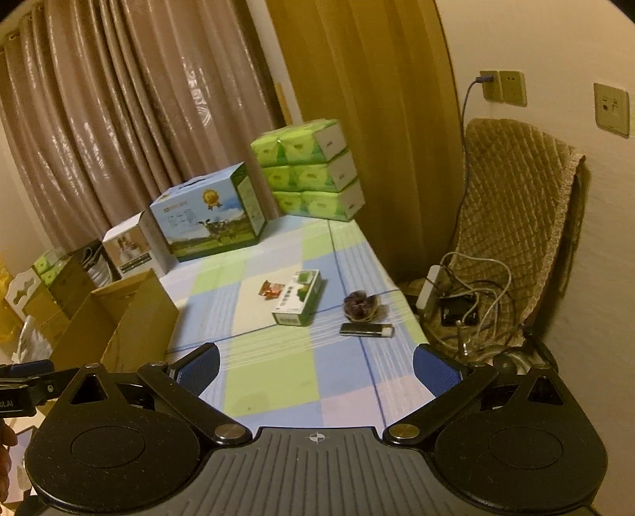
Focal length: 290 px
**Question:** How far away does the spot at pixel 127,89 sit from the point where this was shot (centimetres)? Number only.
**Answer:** 114.4

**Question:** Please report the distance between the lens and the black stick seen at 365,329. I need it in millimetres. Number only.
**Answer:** 446

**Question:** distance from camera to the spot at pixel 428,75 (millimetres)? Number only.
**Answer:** 710

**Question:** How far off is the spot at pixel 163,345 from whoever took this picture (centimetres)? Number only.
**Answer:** 53.4

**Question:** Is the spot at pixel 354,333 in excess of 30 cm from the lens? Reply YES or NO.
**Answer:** YES

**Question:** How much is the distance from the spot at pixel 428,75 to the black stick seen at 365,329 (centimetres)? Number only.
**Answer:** 78.8

